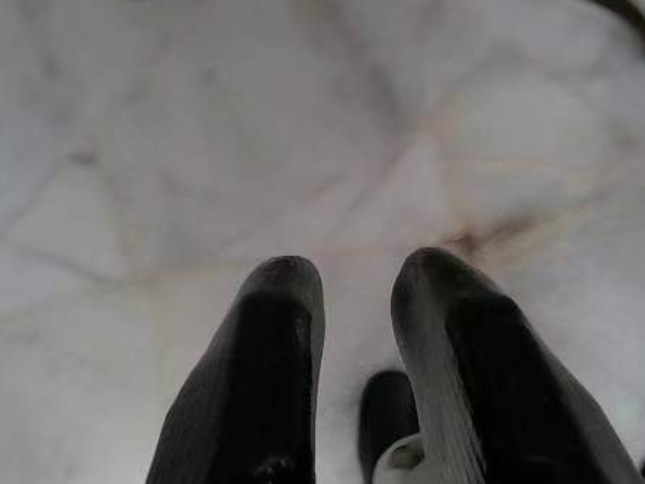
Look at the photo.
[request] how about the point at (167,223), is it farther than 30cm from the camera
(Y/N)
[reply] Y
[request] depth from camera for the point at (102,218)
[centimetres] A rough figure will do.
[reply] 70cm
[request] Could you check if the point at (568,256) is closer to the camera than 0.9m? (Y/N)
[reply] Y
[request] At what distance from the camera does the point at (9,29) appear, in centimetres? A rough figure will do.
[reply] 80cm
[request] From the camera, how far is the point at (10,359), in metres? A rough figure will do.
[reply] 0.67m
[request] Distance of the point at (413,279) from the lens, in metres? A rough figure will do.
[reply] 0.09m
